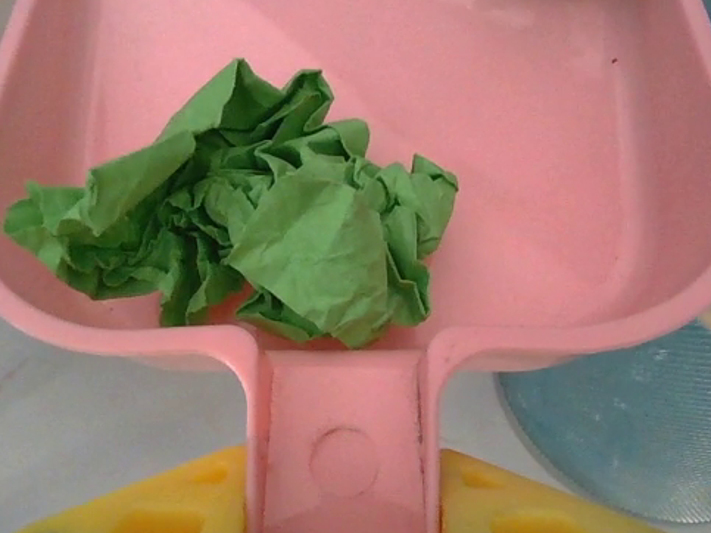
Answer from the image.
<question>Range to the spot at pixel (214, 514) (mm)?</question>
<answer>Relative to the camera, the spot at pixel (214, 514) sits at a depth of 71 millimetres.</answer>
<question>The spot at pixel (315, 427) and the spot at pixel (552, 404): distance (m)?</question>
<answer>In the real scene, the spot at pixel (315, 427) and the spot at pixel (552, 404) are separated by 0.284 metres, point to point.</answer>
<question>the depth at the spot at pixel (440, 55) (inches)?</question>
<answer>The spot at pixel (440, 55) sits 5.4 inches from the camera.</answer>
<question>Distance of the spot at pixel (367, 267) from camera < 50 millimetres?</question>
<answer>No.</answer>
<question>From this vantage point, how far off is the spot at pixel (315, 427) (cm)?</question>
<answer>In this image, the depth of the spot at pixel (315, 427) is roughly 8.0 centimetres.</answer>
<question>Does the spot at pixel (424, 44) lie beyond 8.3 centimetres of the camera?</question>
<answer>Yes.</answer>
